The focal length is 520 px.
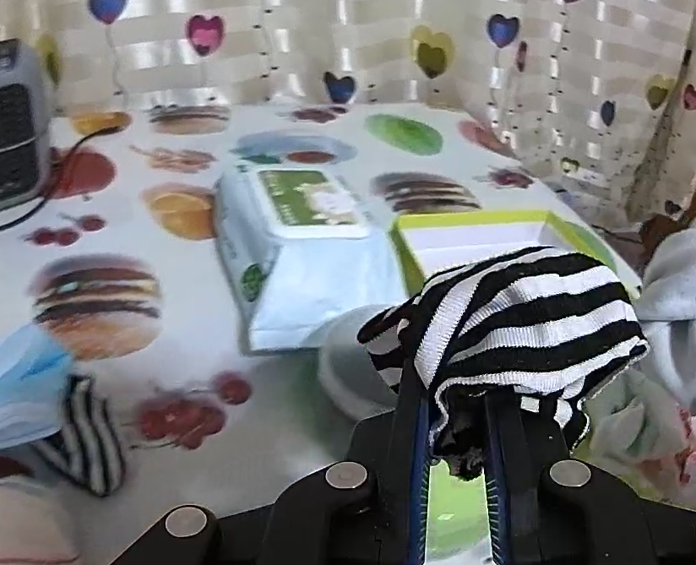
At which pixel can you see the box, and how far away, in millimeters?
[475, 239], 418 millimeters

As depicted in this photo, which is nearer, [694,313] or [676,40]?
[694,313]

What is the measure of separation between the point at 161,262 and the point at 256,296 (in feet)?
0.332

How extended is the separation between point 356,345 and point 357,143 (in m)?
0.352

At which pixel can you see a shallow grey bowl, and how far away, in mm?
(350, 373), 236 mm

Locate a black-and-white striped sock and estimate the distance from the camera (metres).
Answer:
(519,323), 0.101 metres

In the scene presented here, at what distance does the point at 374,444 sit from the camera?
0.094m

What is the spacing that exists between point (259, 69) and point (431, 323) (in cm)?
59.3

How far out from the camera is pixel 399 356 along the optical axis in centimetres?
11.2

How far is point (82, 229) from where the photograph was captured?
374 mm

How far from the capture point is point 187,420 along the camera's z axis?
0.883 feet

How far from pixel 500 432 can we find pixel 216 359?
0.794 feet

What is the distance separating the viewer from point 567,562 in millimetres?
64

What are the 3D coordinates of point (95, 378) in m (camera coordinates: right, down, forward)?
(-0.150, 0.058, 0.278)

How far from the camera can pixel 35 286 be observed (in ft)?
1.052

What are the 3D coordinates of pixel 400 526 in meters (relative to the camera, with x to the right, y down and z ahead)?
(0.007, 0.038, 0.074)

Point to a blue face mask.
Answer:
(0, 399)

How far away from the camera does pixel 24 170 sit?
0.360 metres

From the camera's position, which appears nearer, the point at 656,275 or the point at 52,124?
the point at 656,275

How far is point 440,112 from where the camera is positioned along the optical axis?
2.107ft

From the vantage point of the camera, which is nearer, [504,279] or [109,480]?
[504,279]
